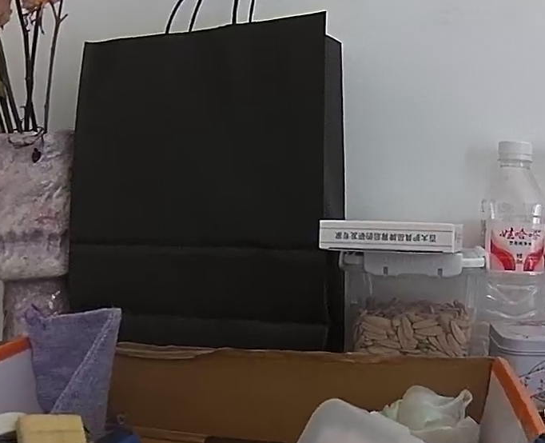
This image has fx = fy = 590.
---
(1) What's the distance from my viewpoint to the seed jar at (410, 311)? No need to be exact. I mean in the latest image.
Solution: approx. 19 inches
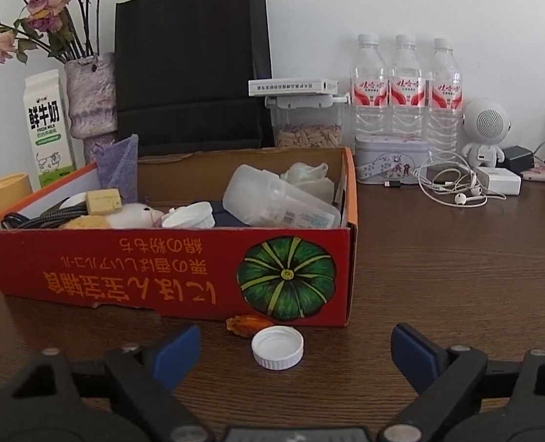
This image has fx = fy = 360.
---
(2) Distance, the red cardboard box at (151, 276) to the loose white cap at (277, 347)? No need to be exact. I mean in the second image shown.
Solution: approx. 4 inches
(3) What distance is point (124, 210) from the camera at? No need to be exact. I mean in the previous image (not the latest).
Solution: approx. 21 inches
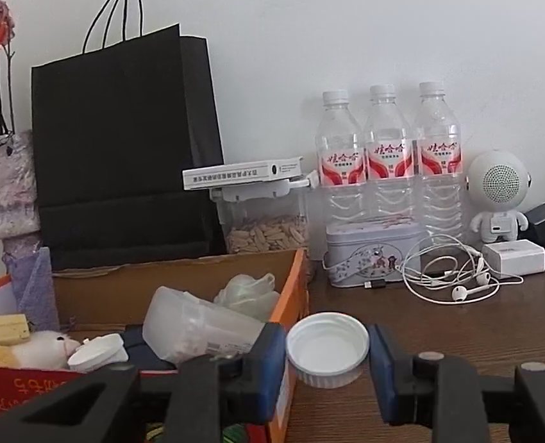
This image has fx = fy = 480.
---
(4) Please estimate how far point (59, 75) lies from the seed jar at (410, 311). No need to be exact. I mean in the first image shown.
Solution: approx. 19 inches
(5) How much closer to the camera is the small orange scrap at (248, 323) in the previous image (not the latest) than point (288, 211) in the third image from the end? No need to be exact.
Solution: 11 inches
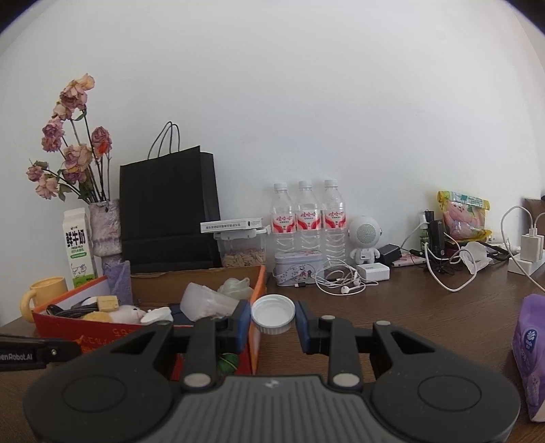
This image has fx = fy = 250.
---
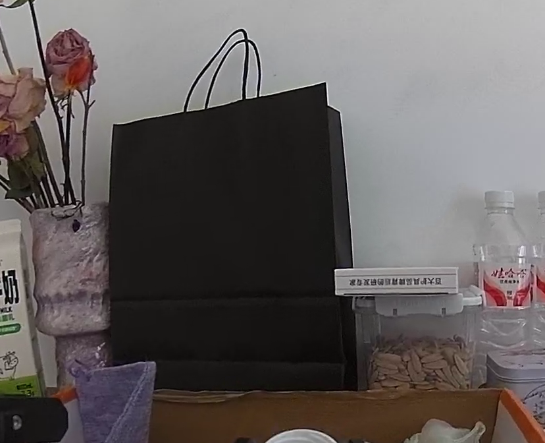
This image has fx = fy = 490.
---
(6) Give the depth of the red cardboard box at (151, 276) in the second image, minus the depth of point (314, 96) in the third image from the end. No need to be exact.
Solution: -16 inches
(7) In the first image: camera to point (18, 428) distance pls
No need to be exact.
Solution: approx. 9 inches
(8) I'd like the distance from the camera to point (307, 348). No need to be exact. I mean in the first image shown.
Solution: approx. 19 inches
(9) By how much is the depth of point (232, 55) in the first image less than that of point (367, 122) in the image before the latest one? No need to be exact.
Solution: 3 inches
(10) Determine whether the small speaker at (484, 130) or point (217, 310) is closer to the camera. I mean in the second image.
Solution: point (217, 310)
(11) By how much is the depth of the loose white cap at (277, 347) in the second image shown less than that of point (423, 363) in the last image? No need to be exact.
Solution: 8 inches
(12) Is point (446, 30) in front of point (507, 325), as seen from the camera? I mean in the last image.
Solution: no
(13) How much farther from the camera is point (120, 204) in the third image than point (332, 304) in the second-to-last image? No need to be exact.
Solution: 7 inches
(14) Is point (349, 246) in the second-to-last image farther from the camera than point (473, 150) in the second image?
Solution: yes
